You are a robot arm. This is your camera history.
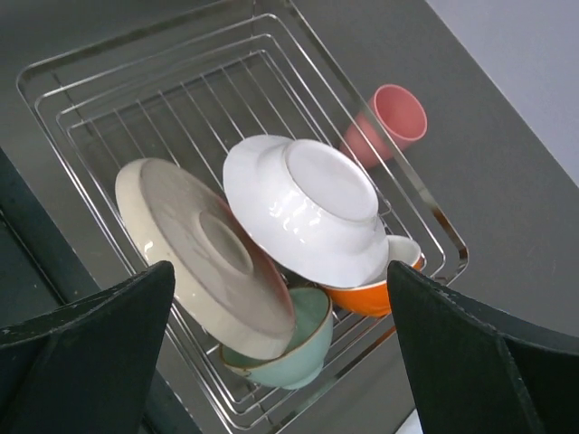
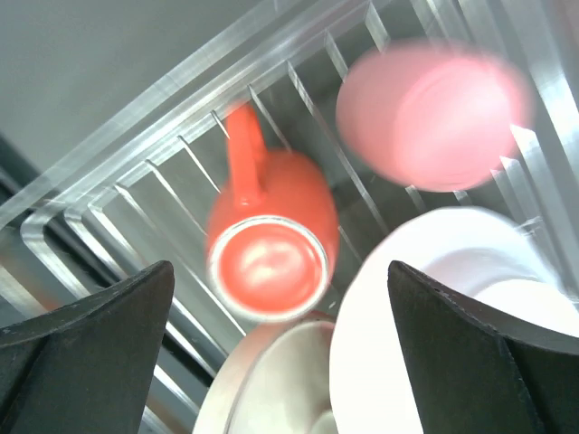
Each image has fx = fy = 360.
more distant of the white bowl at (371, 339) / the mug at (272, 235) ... The white bowl
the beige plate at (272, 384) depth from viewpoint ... 0.22 metres
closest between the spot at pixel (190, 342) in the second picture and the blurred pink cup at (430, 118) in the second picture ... The blurred pink cup at (430, 118) in the second picture
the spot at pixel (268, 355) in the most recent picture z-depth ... 0.22 metres
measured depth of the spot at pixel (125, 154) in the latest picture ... 0.28 metres
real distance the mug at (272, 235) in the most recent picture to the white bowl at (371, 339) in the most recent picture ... 0.10 metres
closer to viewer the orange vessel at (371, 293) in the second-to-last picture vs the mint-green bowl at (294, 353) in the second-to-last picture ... The mint-green bowl
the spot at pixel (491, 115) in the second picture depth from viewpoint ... 0.14 metres
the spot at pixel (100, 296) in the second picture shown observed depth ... 0.10 metres
